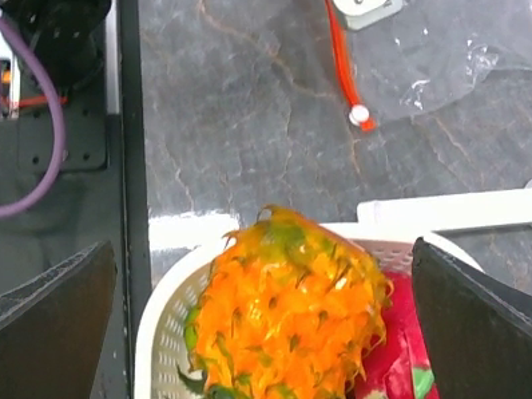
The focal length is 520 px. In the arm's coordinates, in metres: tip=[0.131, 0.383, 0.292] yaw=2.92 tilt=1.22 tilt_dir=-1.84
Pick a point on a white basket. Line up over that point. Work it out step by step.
White basket: pixel (159, 350)
Going straight down, the gripper lands at: (238, 305)
Error right in the image ≈ -0.045 m
Error up in the image ≈ -0.017 m
Image right, in the arm's axes = (cos(yaw), sin(yaw)) = (cos(2.92), sin(2.92)) = (-0.976, 0.220)
Image up, in the arm's axes = (-sin(yaw), cos(yaw)) = (-0.220, -0.976)
Move = error right * image right + error up * image up = -0.045 * (-0.976, 0.220) + (-0.017) * (-0.220, -0.976) = (0.048, 0.007) m
Target = tip + move = (0.131, 0.383) + (0.048, 0.007) = (0.179, 0.390) m
Length of the move = sqrt(0.048^2 + 0.007^2) = 0.049 m
Lined up to begin with (within 0.02 m)? 0.049 >= 0.02, so no
